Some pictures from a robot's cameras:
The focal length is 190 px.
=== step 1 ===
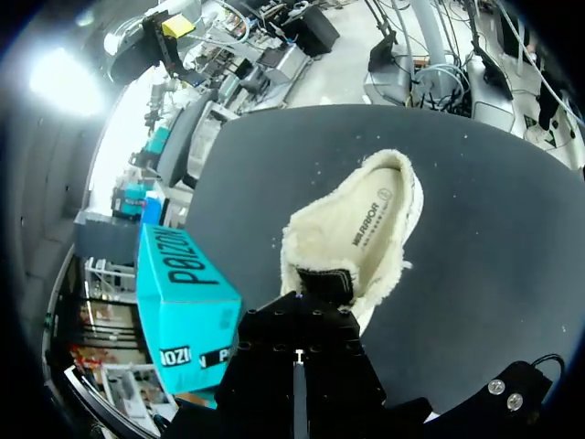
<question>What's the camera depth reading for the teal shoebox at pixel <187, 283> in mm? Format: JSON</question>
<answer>{"result_mm": 289}</answer>
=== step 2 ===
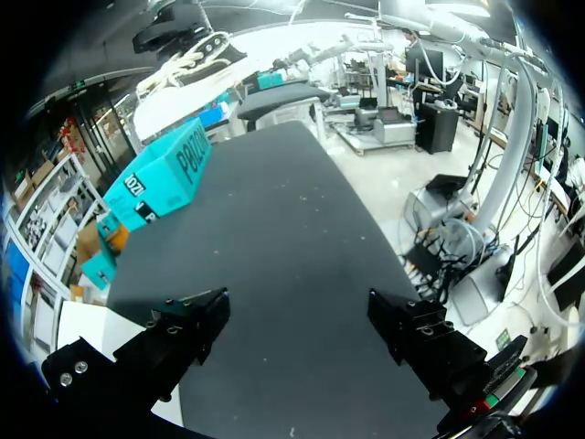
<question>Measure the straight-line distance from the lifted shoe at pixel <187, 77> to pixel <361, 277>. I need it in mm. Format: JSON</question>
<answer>{"result_mm": 363}</answer>
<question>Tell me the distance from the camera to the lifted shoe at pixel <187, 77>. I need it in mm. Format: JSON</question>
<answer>{"result_mm": 163}</answer>
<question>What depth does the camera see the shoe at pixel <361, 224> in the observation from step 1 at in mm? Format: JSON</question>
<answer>{"result_mm": 190}</answer>
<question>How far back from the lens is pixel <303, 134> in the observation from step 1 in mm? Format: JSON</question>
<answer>{"result_mm": 319}</answer>
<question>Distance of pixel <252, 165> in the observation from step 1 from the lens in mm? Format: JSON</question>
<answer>{"result_mm": 396}</answer>
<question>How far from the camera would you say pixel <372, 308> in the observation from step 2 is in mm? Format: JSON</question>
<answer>{"result_mm": 95}</answer>
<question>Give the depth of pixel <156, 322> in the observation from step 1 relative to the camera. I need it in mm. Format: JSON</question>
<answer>{"result_mm": 422}</answer>
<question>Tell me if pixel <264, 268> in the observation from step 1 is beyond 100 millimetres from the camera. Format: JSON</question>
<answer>{"result": true}</answer>
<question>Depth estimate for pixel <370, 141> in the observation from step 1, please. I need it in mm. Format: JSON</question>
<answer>{"result_mm": 238}</answer>
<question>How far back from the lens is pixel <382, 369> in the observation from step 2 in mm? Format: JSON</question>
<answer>{"result_mm": 166}</answer>
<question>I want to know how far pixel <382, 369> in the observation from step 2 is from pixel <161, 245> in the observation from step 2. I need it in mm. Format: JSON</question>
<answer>{"result_mm": 499}</answer>
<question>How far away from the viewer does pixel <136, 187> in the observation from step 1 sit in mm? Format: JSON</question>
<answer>{"result_mm": 1297}</answer>
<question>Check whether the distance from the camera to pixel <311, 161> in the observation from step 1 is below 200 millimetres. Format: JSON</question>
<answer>{"result": false}</answer>
